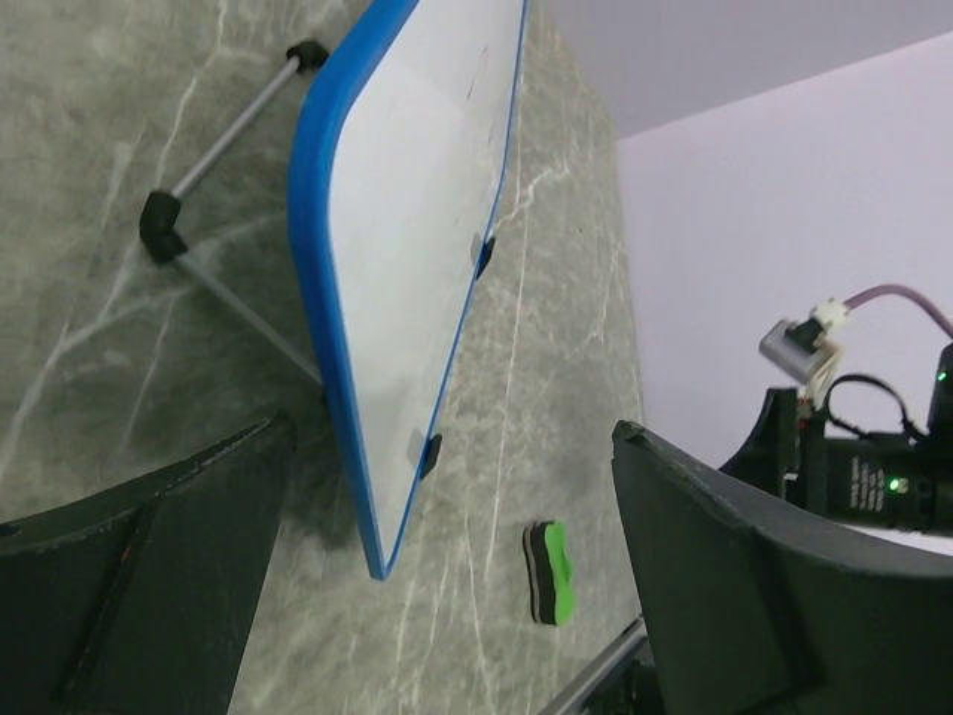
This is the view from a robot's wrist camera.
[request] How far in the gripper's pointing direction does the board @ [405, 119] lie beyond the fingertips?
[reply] 4.2 cm in the pointing direction.
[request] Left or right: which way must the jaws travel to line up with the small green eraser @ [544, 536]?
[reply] right
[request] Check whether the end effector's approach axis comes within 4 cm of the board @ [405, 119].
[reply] No
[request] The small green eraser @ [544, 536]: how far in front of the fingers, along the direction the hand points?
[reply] The small green eraser @ [544, 536] is 9.3 cm ahead.
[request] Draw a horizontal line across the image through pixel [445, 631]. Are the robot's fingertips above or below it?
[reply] The robot's fingertips appear above pixel [445, 631] in the image.
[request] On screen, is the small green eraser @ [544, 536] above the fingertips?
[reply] No.
